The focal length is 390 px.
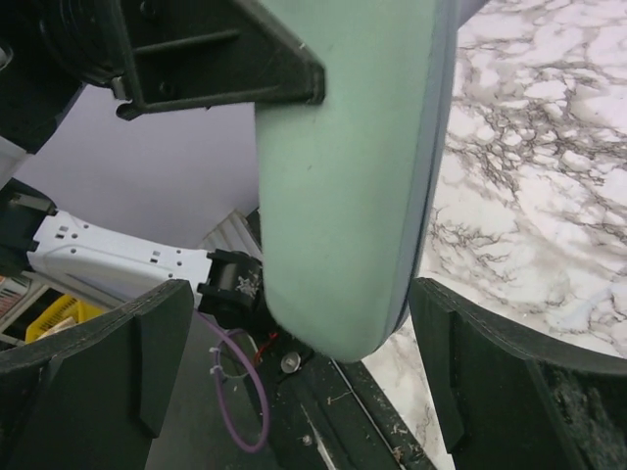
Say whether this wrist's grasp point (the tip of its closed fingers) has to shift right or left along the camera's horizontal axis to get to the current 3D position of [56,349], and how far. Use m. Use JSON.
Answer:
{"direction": "left", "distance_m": 0.049}

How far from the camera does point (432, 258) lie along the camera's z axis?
0.51m

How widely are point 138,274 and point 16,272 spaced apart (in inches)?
5.07

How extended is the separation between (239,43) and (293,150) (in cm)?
4.3

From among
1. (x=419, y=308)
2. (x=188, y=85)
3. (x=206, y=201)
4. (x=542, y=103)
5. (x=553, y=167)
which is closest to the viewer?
(x=419, y=308)

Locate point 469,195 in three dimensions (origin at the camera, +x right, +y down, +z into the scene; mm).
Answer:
(212, -58, 529)

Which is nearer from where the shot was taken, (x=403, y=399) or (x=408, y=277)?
(x=408, y=277)

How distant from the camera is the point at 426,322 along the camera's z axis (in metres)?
0.13

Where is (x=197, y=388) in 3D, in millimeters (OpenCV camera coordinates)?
(-182, 232, 588)

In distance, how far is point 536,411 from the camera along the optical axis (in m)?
0.07

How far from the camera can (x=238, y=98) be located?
0.478 ft

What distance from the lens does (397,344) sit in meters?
0.47

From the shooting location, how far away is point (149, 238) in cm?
75.3

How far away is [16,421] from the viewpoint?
6.3 cm

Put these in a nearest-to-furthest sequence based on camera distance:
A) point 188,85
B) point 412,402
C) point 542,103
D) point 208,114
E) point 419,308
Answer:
point 419,308
point 188,85
point 412,402
point 542,103
point 208,114

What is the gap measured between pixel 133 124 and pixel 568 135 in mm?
643

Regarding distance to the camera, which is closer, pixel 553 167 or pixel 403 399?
pixel 403 399

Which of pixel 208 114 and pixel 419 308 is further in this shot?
pixel 208 114

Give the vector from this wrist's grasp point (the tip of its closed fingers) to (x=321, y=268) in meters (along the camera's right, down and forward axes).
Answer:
(0.008, -0.007, 0.008)

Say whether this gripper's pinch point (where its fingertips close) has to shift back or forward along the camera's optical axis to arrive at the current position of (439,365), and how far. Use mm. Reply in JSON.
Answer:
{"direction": "back", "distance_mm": 33}

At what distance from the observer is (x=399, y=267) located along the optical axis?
151mm

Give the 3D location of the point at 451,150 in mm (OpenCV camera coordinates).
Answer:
(208, -134, 590)

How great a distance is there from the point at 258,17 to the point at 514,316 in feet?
1.33

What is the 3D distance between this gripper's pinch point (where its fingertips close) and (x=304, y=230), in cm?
2.3

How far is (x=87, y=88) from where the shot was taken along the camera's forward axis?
0.56 meters

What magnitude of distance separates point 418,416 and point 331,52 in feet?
1.31

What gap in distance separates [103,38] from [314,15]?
12.4 centimetres
